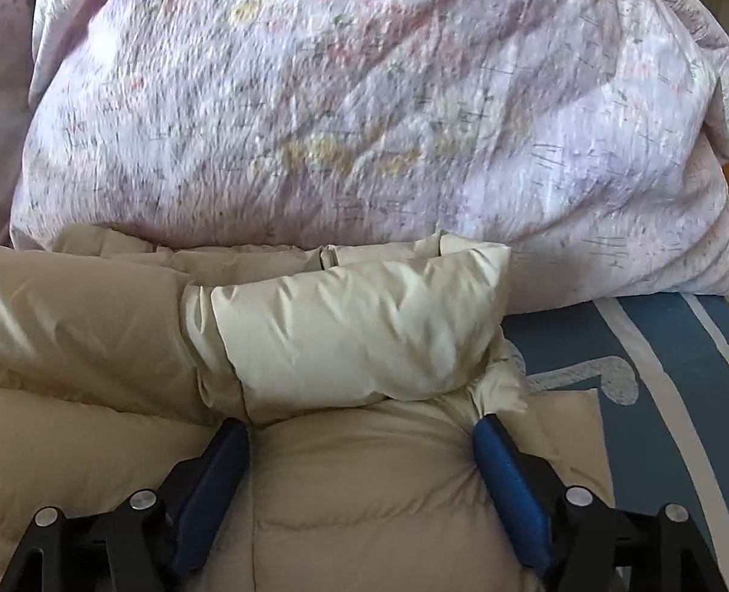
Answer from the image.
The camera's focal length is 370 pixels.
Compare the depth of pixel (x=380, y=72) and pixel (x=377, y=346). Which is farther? Pixel (x=380, y=72)
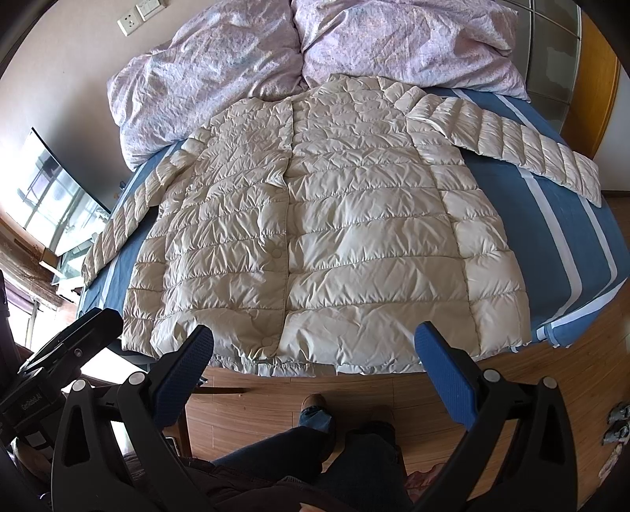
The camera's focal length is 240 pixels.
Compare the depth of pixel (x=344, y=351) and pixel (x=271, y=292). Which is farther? Pixel (x=271, y=292)
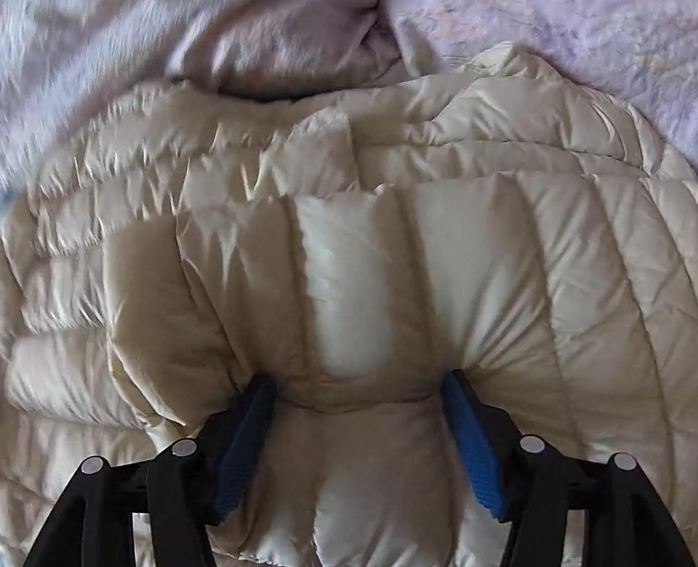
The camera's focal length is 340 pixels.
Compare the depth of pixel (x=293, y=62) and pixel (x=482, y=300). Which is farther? Pixel (x=293, y=62)
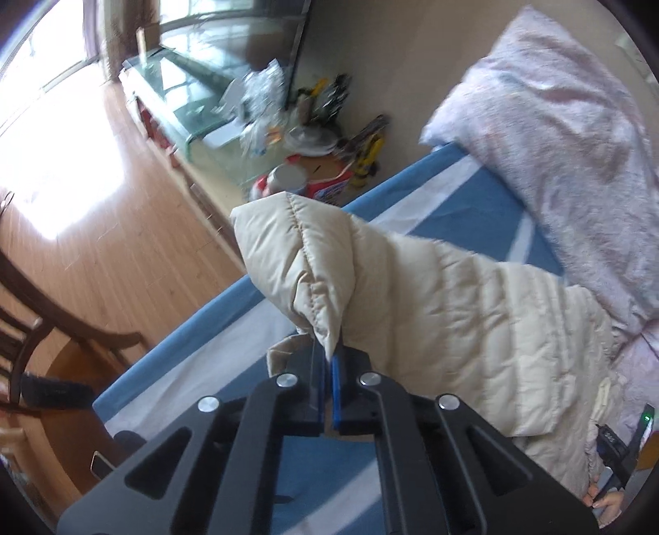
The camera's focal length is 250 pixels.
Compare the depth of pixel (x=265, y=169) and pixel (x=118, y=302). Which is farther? Pixel (x=118, y=302)
